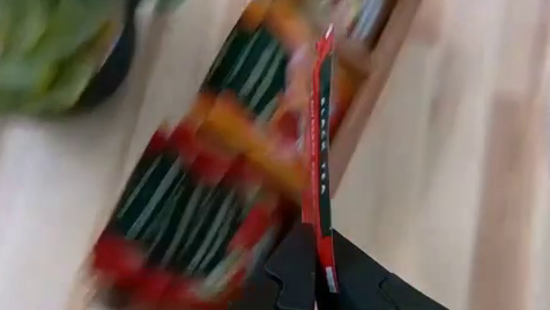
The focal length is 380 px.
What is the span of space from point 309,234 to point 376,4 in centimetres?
17.7

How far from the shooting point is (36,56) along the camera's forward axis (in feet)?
0.473

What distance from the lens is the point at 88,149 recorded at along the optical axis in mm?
212

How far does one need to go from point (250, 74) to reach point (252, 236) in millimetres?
75

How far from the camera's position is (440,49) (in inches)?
10.35

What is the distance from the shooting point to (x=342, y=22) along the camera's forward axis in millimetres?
211

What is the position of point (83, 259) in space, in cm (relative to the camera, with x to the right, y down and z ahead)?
(-10.3, 5.6, 20.0)

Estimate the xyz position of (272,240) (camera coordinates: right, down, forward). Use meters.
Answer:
(-0.001, 0.042, 0.184)

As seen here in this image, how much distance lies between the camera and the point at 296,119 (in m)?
0.193

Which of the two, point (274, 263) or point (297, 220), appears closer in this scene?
point (274, 263)

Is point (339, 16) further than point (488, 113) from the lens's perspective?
No

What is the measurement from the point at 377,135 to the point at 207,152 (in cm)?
12.4

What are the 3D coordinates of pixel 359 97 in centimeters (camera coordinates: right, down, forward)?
(4.5, -3.0, 19.9)

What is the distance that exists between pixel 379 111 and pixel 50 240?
208 millimetres

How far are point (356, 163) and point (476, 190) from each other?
0.284ft

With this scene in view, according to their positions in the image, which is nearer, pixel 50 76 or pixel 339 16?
pixel 50 76

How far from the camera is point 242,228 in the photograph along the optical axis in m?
0.171

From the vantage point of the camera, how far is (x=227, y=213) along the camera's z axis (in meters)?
0.165

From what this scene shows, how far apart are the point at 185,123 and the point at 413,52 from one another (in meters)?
0.173

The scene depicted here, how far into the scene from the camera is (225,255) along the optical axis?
165 mm

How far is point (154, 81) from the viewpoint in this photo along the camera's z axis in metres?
0.226

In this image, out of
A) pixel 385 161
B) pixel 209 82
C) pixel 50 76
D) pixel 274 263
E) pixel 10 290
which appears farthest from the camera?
pixel 385 161

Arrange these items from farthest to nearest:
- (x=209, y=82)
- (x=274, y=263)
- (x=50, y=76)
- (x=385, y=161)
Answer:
(x=385, y=161), (x=209, y=82), (x=50, y=76), (x=274, y=263)
